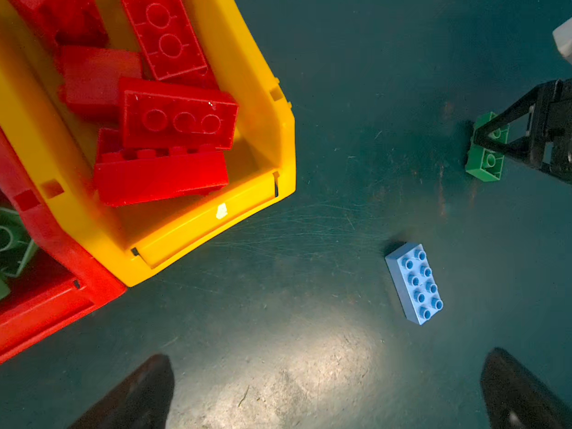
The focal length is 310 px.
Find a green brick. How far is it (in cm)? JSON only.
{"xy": [5, 244], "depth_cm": 17.0}
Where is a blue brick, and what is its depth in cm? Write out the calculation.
Pixel: (408, 261)
Edge pixels: (396, 290), (433, 277)
Size in pixels = √((433 − 396)² + (290 − 277)²) = 39 px
Actual size ≈ 3.8 cm
Depth = focal length × actual size ÷ size in pixels = 310 × 3.8 ÷ 39 = 30.2 cm
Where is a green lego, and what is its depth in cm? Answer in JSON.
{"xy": [484, 160], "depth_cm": 32.9}
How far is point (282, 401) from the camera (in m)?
0.245
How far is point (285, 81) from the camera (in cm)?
26.3
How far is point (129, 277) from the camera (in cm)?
16.1
